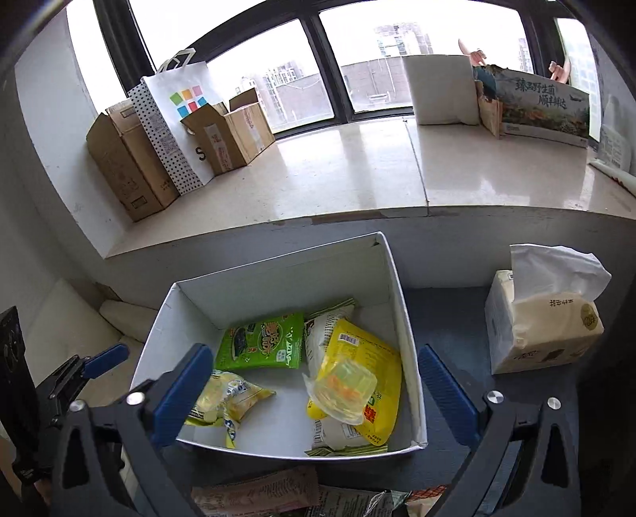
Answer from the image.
3D distance between point (117,248) and point (324,253) = 70.6 cm
3D distance between point (389,269) and point (231,462) = 29.5 cm
3D distance between point (507,242) and point (245,465) = 41.1 cm
farther of point (234,319) and point (324,253) = point (234,319)
point (389,269) depth (from camera) = 23.7 cm
depth to point (231,462) = 22.4 cm
farther object (point (507,242) | point (117,248)) = point (117,248)
